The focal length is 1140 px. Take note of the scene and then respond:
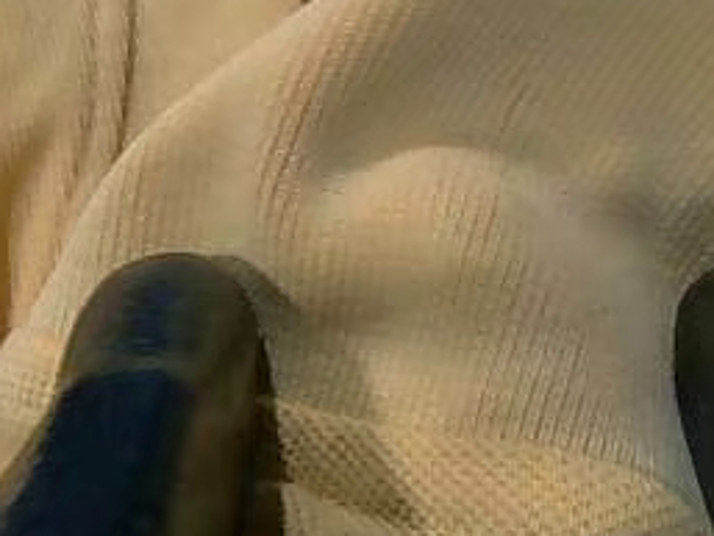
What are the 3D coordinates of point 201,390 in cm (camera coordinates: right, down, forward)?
(-1.1, 0.9, 7.9)

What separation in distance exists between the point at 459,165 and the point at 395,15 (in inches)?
0.62

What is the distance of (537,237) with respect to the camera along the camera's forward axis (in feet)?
0.333

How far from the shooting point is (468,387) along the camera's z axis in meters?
0.095

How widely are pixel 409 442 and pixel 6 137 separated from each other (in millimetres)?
65

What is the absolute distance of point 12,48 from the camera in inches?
5.24

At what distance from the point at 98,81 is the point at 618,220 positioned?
6.4 centimetres

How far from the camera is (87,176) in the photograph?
12.8 cm

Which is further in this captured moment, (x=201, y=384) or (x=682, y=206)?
(x=682, y=206)

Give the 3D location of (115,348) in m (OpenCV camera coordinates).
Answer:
(-0.018, 0.006, 0.083)

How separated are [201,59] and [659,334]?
0.223 feet

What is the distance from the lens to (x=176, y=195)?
105 millimetres

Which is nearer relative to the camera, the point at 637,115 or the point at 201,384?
the point at 201,384

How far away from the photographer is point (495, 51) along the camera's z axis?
0.355 ft

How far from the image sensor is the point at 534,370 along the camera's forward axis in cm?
9.4

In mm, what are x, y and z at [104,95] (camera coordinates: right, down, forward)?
(-29, -20, 132)

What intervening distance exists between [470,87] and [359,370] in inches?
1.17

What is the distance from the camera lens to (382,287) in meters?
0.100

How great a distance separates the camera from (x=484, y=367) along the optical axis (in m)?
0.095

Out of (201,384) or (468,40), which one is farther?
(468,40)
